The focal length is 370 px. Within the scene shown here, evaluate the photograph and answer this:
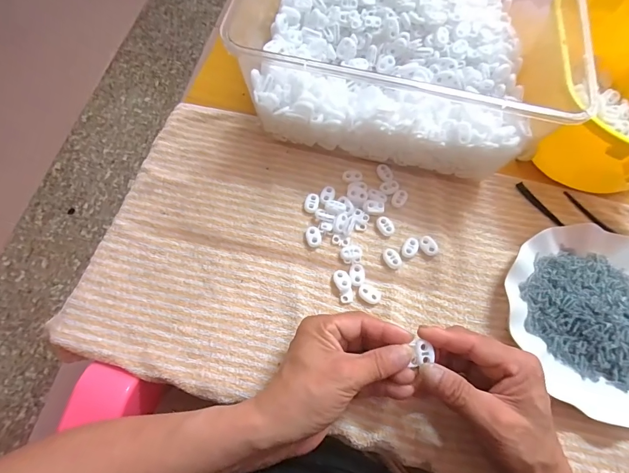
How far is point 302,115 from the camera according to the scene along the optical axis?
0.367 metres

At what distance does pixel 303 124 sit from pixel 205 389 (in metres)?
0.270

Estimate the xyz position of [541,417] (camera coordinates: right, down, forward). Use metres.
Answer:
(0.160, 0.128, 0.259)

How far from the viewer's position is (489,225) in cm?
40.3

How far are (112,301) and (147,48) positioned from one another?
1078 millimetres

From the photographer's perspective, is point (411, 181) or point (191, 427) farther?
point (411, 181)

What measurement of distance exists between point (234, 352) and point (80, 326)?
0.144m

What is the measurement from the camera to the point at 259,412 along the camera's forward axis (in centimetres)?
26.2

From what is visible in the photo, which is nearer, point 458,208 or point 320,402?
point 320,402

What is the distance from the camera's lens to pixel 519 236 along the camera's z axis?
0.400 meters

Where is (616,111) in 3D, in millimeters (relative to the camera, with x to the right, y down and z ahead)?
(358, -148, 435)

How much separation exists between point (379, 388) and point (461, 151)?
234mm

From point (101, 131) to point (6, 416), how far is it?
2.339 feet

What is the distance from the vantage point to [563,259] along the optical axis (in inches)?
14.64

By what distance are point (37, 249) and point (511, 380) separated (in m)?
1.024

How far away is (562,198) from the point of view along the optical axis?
0.416 m

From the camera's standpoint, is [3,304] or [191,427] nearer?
[191,427]

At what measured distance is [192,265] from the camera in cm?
36.4

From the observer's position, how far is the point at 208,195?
395mm

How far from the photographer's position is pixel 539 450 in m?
0.252

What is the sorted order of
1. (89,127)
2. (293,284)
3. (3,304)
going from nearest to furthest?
(293,284)
(3,304)
(89,127)

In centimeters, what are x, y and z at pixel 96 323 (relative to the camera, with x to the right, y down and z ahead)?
(-20.2, 8.0, 34.0)

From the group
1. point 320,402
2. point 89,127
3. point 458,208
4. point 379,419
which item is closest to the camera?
point 320,402
